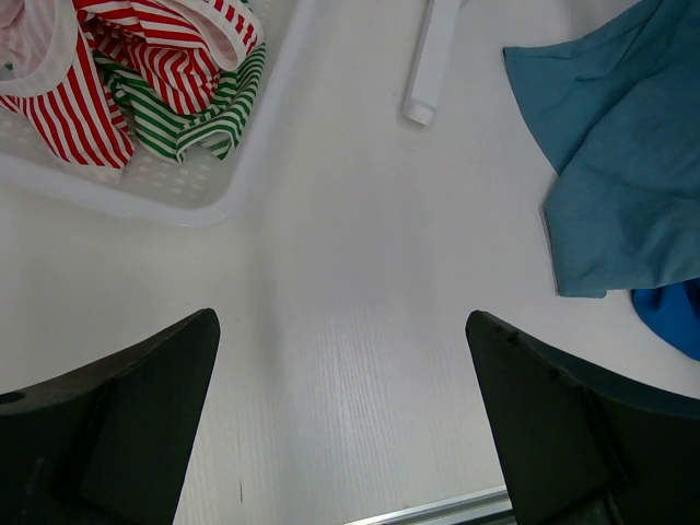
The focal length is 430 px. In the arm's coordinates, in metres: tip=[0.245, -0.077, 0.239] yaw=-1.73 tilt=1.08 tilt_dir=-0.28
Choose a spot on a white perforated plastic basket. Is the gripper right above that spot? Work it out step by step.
White perforated plastic basket: pixel (202, 177)
Where the gripper would land: (289, 340)
Gap right in the image ≈ -0.081 m
Gap up in the image ≈ 0.140 m
Image right, in the arm's axes = (cos(yaw), sin(yaw)) = (cos(-1.73), sin(-1.73)) = (-0.159, -0.987)
Image up, in the arm's axes = (-sin(yaw), cos(yaw)) = (0.987, -0.159)
Move = gap right × image right + gap up × image up = -0.081 × (-0.159, -0.987) + 0.140 × (0.987, -0.159) = (0.151, 0.058) m
New position = tip + move = (0.245, -0.077) + (0.151, 0.058) = (0.396, -0.019) m
Distance to move = √(0.151² + 0.058²) = 0.162 m
Lined up (within 0.02 m)? 0.162 ≥ 0.02, so no
